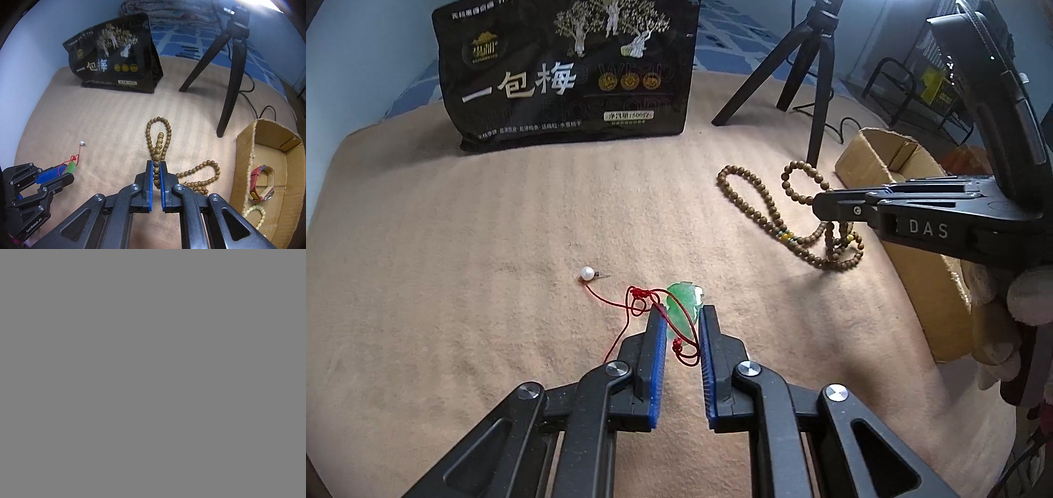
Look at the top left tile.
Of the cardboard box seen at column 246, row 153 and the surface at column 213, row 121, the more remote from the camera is the surface at column 213, row 121.
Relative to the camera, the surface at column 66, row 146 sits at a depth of 20.4cm.
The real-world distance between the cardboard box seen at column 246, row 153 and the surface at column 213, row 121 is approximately 9.3cm.
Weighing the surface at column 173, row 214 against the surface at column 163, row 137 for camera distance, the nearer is the surface at column 173, row 214.
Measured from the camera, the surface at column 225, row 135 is 18.0cm away.
